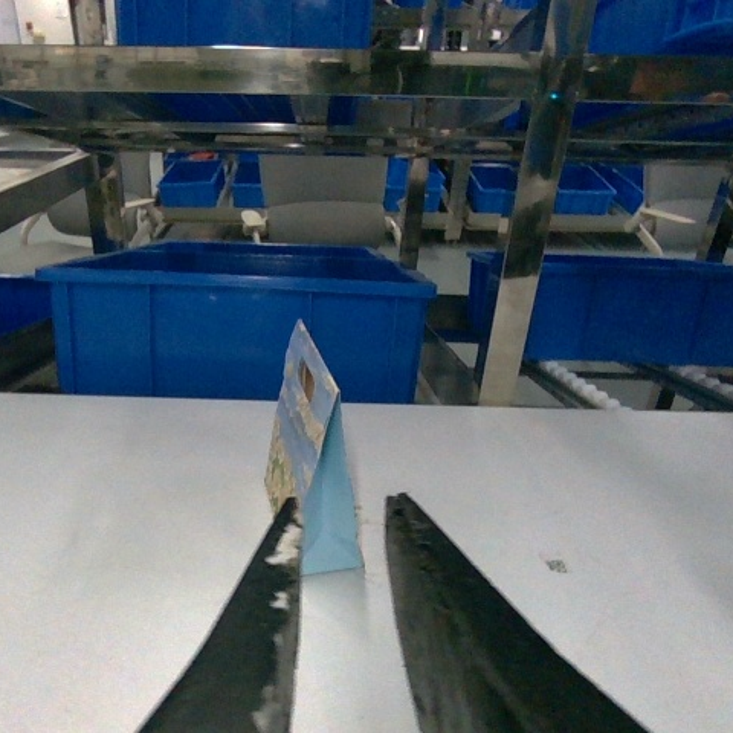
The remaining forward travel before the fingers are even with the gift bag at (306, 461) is 26.8cm.
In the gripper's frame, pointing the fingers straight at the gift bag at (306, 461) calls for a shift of 0.1cm right and 19.9cm down.
